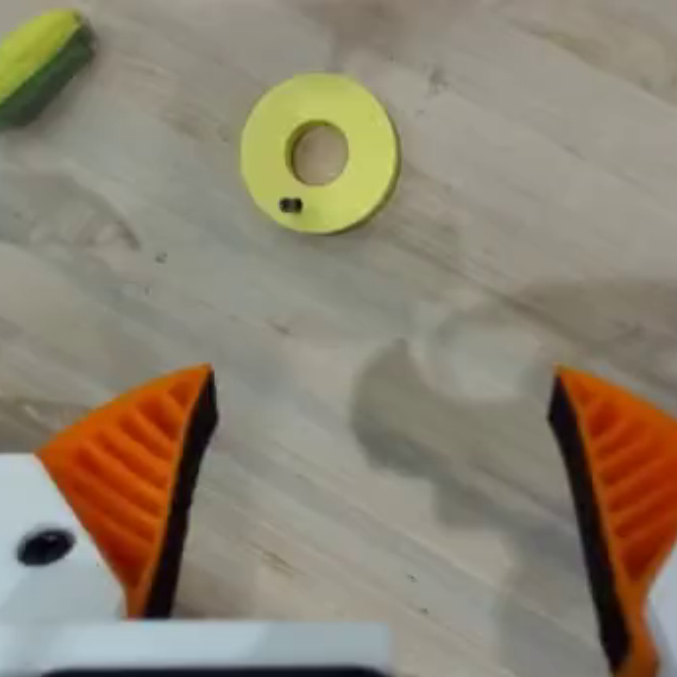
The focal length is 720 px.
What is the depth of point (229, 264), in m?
0.43
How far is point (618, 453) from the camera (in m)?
0.19
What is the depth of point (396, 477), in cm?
42.3
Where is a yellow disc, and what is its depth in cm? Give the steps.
Position in the image: (313, 99)
Opposite edges: (283, 83), (354, 225)
Span in the image = √((354 − 283)² + (225 − 83)²) = 159 px
Physical span ≈ 8.9 cm
Depth = focal length × physical span / span in the image = 720 × 8.9 / 159 = 40.3 cm
